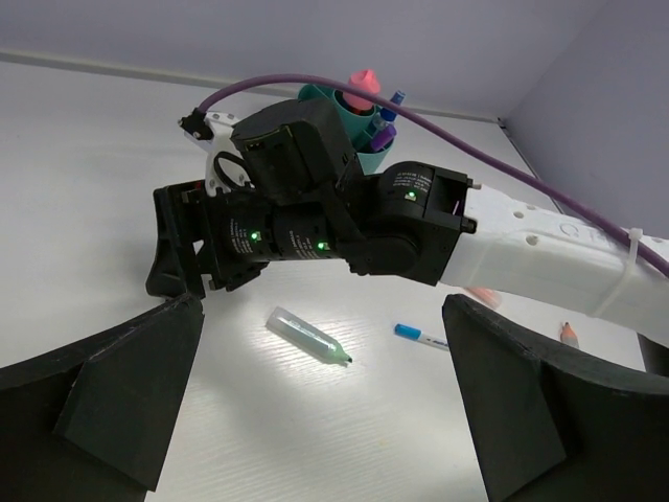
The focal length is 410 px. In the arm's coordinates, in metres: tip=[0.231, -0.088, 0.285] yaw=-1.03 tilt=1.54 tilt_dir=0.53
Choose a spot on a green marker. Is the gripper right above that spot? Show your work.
Green marker: pixel (286, 324)
Going straight down, the gripper lands at: (214, 455)
Error right in the image ≈ 0.053 m
Error up in the image ≈ 0.131 m
Image right, in the arm's axes = (cos(yaw), sin(yaw)) = (cos(-1.03), sin(-1.03)) = (0.515, -0.857)
Image up, in the arm's axes = (-sin(yaw), cos(yaw)) = (0.857, 0.515)
Move = error right × image right + error up × image up = 0.053 × (0.515, -0.857) + 0.131 × (0.857, 0.515) = (0.140, 0.022) m
Goal = tip + move = (0.231, -0.088) + (0.140, 0.022) = (0.371, -0.066) m
Distance to move = √(0.140² + 0.022²) = 0.142 m
Lined up (within 0.02 m)? 0.142 ≥ 0.02, so no
